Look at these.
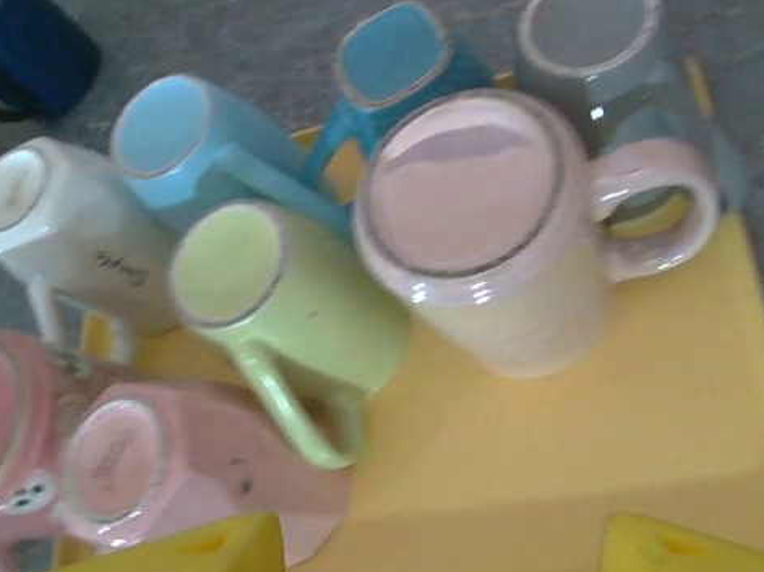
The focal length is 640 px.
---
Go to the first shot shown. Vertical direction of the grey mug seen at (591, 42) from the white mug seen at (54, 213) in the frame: up
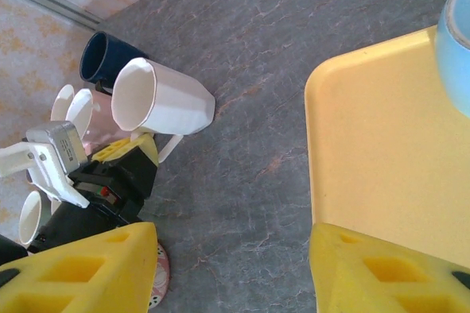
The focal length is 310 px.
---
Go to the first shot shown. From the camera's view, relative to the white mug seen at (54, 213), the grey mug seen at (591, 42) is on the right.
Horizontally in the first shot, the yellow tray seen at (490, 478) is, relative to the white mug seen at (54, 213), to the right.
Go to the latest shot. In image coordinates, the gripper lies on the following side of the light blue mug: left.
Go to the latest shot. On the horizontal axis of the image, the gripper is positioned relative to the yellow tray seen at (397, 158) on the left.
